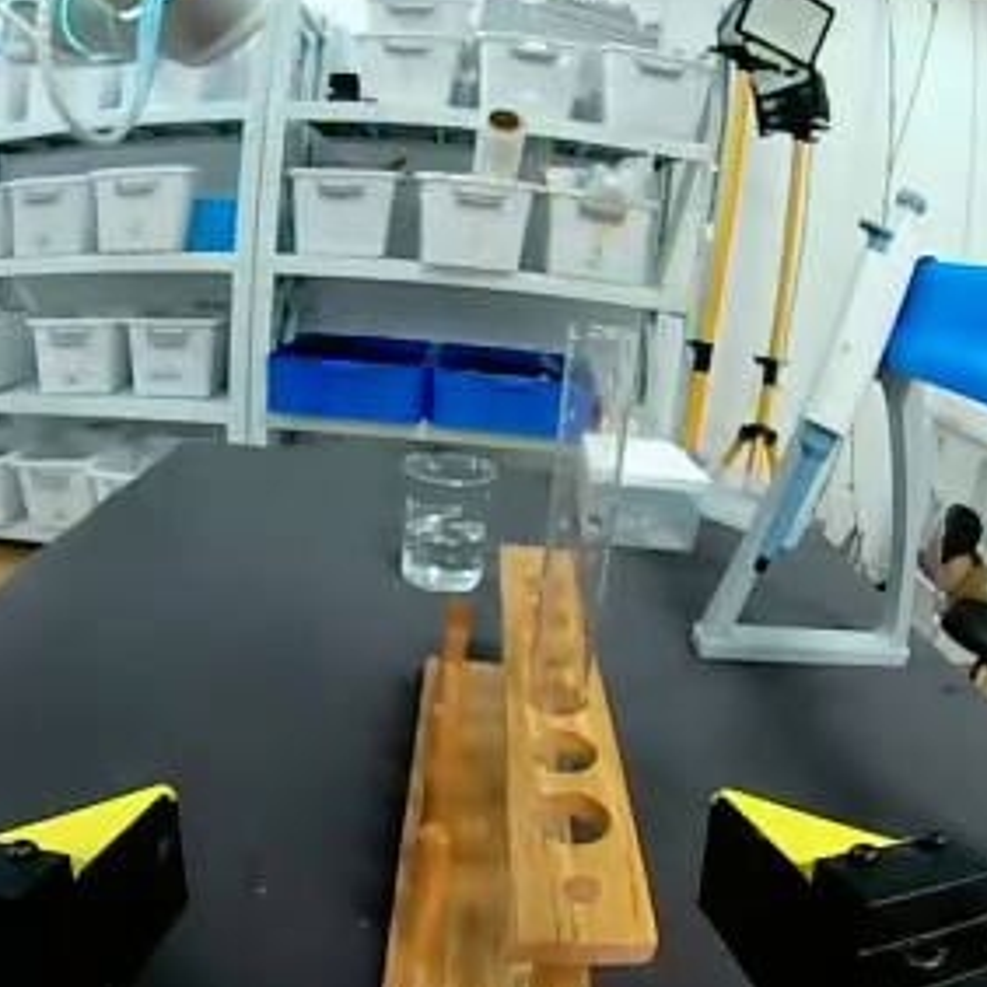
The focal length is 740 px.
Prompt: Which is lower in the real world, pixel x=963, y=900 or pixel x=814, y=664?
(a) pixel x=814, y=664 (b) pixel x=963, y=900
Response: a

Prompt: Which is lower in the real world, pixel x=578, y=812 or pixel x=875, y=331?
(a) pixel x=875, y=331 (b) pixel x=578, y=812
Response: b

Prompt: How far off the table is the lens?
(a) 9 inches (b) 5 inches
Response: a

